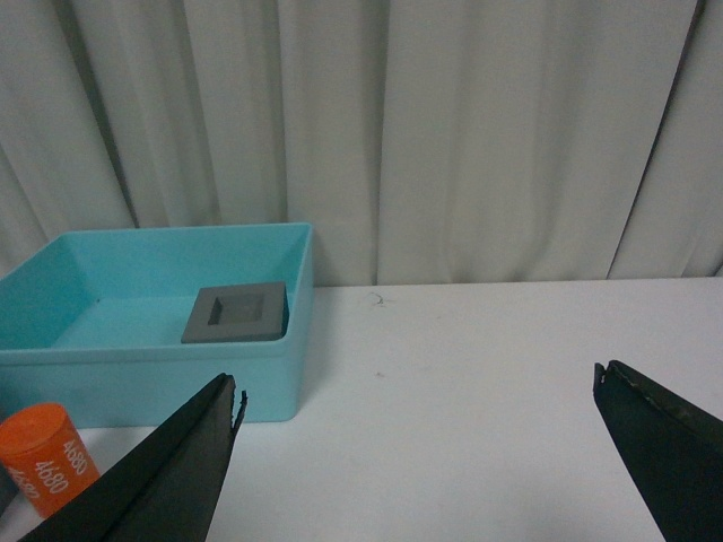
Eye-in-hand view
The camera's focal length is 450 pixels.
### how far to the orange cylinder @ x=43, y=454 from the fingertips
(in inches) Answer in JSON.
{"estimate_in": 13.0}

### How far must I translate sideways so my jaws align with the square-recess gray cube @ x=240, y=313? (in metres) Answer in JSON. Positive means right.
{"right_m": -0.132}

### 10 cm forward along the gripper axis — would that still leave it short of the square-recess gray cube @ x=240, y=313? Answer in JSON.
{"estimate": true}

